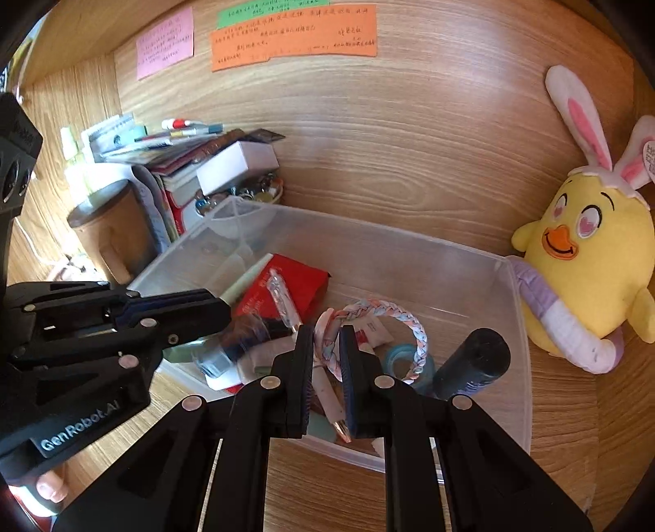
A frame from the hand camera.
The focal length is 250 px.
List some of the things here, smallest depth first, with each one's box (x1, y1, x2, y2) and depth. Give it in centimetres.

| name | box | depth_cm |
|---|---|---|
| black cylindrical bottle | [432, 328, 510, 400] | 9.0 |
| white pen | [267, 268, 352, 443] | 13.9 |
| blue tape roll | [383, 343, 436, 390] | 16.7 |
| clear plastic bin | [130, 198, 532, 471] | 19.8 |
| red box | [235, 254, 330, 323] | 20.7 |
| white box | [197, 141, 279, 195] | 23.3 |

